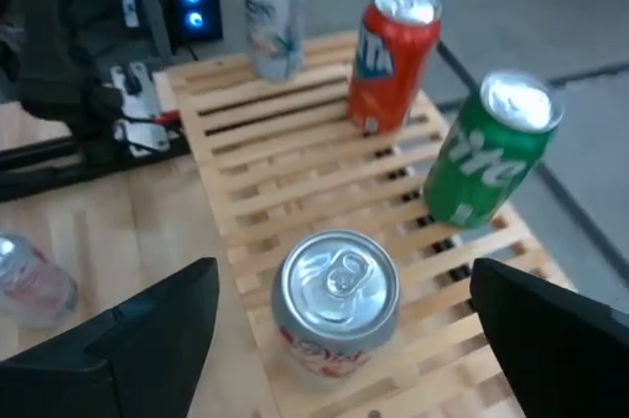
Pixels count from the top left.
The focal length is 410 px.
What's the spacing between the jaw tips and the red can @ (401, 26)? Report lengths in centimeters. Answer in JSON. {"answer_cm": 26.0}
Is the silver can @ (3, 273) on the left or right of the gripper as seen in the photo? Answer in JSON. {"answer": "left"}
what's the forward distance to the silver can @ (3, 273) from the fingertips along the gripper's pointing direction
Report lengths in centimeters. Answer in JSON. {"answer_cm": 21.2}
